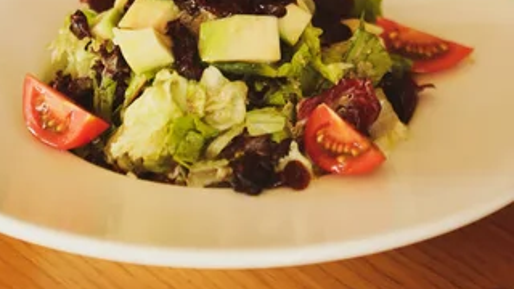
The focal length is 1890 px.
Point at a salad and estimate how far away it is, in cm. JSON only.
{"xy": [230, 73], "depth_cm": 73.9}
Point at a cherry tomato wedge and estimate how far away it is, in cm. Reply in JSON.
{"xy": [421, 47], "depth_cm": 78.4}
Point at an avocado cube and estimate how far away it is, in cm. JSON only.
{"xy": [240, 39], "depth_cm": 73.1}
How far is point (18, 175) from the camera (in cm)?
69.5
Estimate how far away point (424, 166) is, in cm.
69.5
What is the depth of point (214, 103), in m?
0.729
